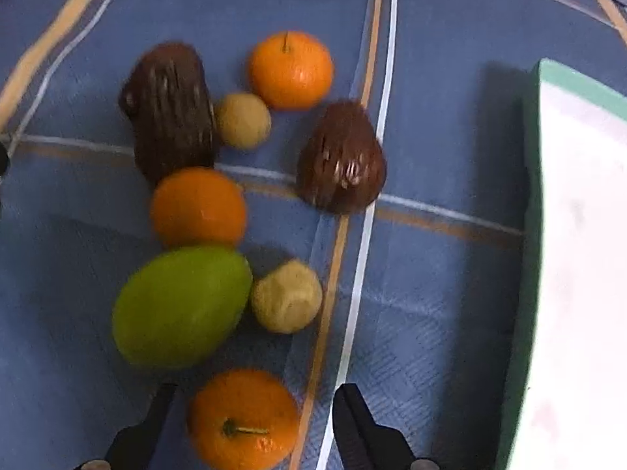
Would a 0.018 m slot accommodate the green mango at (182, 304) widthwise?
Nope.
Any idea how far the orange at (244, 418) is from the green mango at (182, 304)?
0.039 m.
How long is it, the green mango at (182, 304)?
0.050 m.
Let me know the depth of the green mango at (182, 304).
0.120 m.
